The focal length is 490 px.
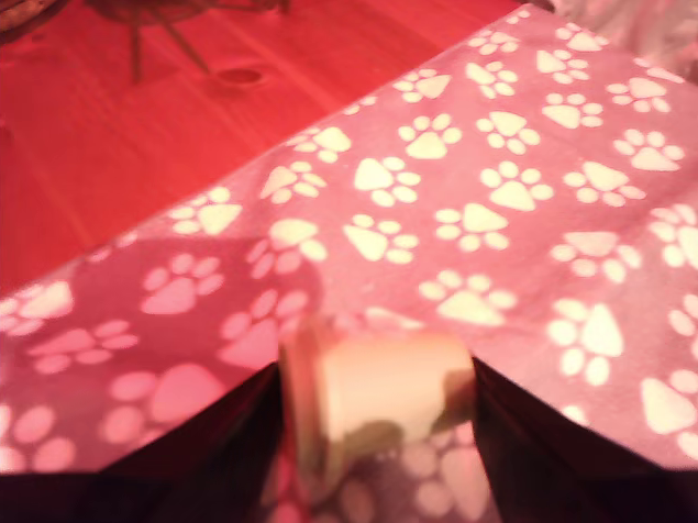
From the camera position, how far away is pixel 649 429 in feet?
0.548

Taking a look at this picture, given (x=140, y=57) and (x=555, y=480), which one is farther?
(x=140, y=57)

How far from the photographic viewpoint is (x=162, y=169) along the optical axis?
240 millimetres

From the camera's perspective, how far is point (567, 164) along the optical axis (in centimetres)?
24.5

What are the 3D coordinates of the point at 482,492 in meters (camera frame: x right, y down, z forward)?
(0.041, 0.071, 0.153)

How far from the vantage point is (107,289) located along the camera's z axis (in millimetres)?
195

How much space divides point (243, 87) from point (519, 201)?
0.538 feet

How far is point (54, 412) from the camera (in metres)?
0.165

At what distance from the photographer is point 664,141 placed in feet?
0.842

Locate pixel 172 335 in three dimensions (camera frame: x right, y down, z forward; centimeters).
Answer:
(-6.5, 2.7, 18.3)

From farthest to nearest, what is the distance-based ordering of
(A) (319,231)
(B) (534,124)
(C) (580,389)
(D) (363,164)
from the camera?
(B) (534,124) → (D) (363,164) → (A) (319,231) → (C) (580,389)

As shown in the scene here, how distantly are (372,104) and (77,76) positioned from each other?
0.549 feet

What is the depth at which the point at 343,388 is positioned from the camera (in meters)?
0.101

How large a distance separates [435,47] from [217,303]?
0.217 meters

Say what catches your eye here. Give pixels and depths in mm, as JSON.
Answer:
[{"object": "paw-print tablecloth", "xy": [523, 218], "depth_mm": 223}, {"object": "cream coffee capsule", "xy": [376, 400], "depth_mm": 103}]

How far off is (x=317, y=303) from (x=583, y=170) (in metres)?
0.149

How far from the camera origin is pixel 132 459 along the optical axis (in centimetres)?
8.2

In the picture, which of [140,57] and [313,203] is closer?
[313,203]
